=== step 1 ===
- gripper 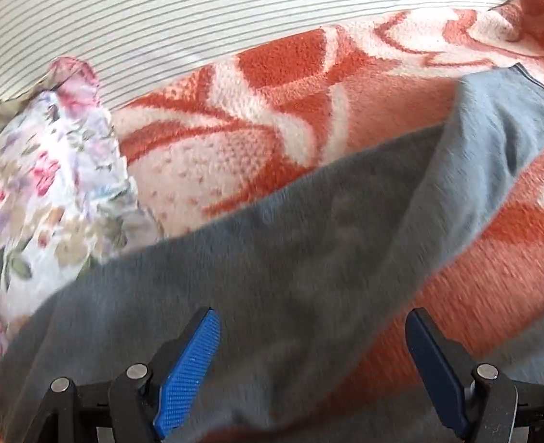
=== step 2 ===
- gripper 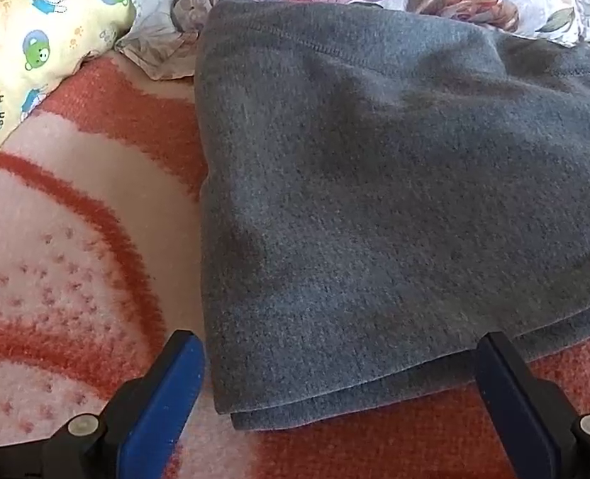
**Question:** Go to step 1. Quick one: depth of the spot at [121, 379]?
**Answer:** Roughly 6.8 centimetres from the viewpoint.

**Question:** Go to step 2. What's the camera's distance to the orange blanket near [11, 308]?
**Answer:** Its depth is about 23.5 centimetres.

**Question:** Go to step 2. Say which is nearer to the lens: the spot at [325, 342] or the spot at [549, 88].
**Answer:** The spot at [325, 342] sits closer.

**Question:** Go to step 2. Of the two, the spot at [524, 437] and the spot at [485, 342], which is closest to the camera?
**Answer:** Looks like the spot at [524, 437].

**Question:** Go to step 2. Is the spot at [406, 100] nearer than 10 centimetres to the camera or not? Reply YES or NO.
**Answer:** NO

